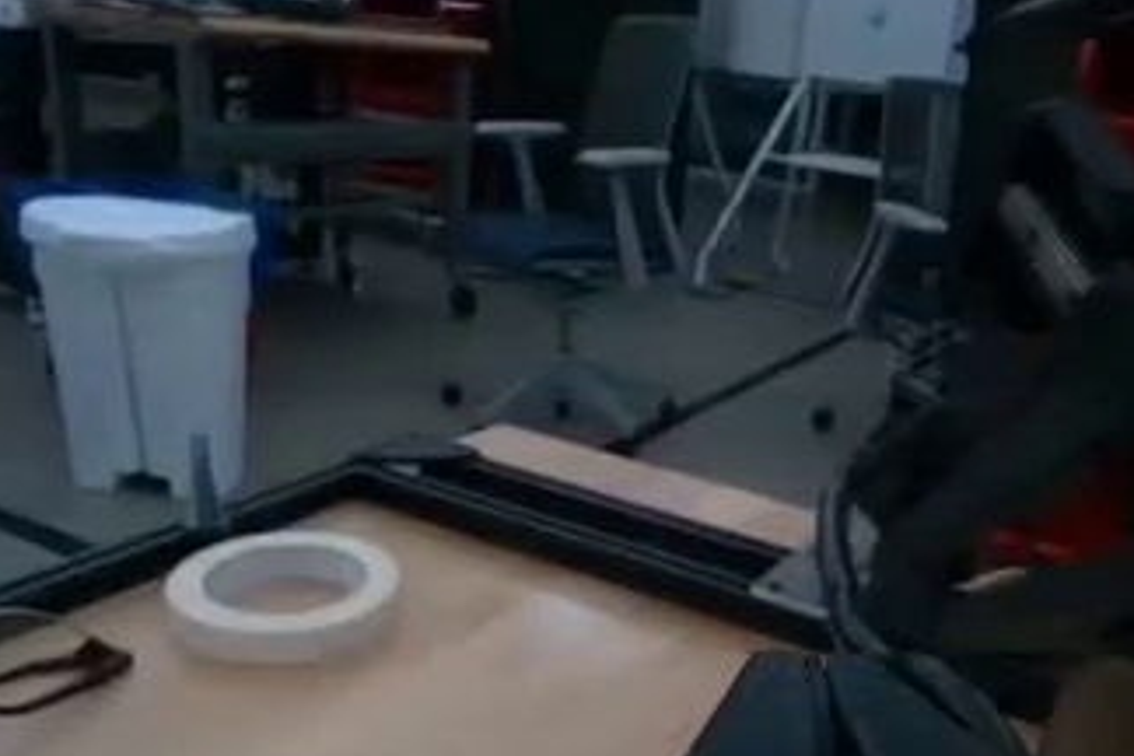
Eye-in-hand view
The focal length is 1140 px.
Should the operator aim the camera further right or left to frame the white tape roll in the middle? left
A crop window starts centred on the image; to bring it closer to the white tape roll, should it slide left or right? left
